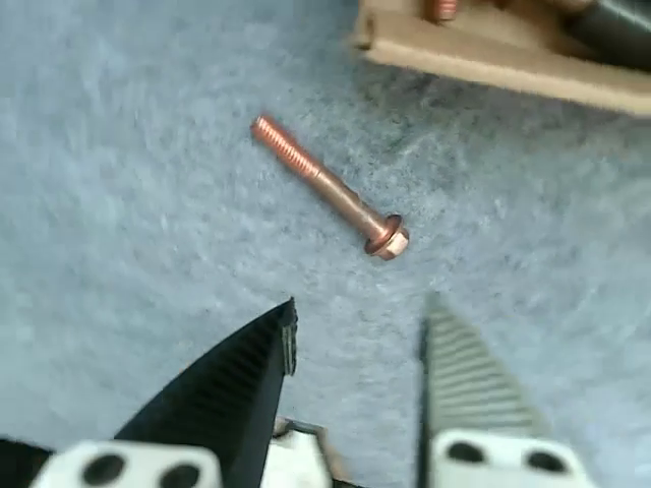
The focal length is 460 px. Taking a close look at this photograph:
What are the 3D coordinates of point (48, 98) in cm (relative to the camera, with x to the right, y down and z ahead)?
(-10.5, -5.5, 17.5)

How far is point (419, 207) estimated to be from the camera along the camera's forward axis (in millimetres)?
186

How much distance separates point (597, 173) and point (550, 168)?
17 mm

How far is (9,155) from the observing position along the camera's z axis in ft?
0.620

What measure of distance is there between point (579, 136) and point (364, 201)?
0.081 meters

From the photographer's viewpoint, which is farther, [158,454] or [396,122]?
[396,122]

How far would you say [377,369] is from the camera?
0.778 ft

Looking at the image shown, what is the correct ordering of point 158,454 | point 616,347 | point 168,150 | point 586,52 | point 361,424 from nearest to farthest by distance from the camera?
point 158,454, point 586,52, point 168,150, point 616,347, point 361,424

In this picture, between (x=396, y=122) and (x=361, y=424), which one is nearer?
(x=396, y=122)

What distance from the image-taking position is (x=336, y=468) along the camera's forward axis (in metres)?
0.284

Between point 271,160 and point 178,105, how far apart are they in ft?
0.129

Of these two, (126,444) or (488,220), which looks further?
(488,220)

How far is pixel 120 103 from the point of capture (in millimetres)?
173

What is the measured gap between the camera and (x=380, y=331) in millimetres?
223

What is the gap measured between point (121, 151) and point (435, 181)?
0.125 metres

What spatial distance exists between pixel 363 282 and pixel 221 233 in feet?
0.220

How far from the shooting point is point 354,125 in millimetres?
170

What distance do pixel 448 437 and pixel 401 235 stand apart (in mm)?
111

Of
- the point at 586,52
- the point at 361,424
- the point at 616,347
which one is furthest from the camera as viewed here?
the point at 361,424

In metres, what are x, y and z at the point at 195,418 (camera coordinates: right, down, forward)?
(-0.023, 0.031, 0.082)

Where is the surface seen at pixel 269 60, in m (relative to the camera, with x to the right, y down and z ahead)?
(-0.020, -0.064, 0.160)

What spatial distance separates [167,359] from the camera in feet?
0.807

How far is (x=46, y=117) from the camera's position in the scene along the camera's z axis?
179mm
